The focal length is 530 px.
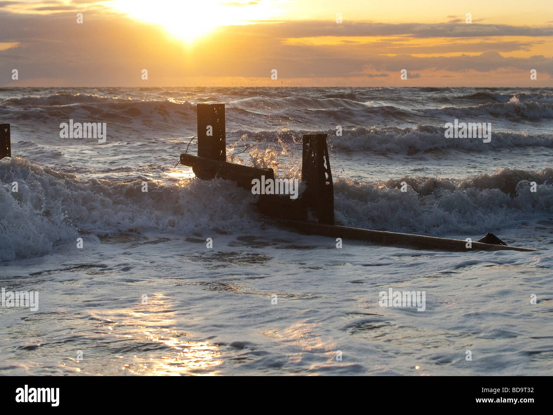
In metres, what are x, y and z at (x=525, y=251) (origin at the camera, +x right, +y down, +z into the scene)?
(2.88, 0.51, 6.19)

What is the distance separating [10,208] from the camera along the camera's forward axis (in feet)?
24.5

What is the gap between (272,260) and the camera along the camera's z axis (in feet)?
22.3

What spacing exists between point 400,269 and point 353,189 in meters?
3.86

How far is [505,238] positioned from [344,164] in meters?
7.94

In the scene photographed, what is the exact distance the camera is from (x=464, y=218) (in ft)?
30.2

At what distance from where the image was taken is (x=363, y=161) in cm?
1651

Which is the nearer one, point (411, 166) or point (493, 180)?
point (493, 180)

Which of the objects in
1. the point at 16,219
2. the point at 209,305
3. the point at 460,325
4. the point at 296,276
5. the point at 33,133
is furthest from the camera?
the point at 33,133

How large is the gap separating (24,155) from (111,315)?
494 inches

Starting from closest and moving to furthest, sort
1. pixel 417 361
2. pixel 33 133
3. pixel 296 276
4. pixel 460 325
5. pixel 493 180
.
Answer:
pixel 417 361 → pixel 460 325 → pixel 296 276 → pixel 493 180 → pixel 33 133

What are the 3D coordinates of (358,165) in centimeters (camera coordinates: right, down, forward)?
(241, -124, 1573)

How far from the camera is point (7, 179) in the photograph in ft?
28.2

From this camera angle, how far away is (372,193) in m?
9.62

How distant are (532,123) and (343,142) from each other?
16.3 metres

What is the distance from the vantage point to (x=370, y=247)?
712cm

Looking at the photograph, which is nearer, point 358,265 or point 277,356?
point 277,356

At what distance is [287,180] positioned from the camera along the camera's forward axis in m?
8.27

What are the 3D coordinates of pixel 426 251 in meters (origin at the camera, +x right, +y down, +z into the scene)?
(1.89, 0.56, 6.71)

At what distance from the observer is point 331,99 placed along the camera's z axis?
31.6m

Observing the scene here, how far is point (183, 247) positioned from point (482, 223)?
5026 mm

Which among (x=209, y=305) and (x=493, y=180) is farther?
(x=493, y=180)

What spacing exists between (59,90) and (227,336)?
2250 inches
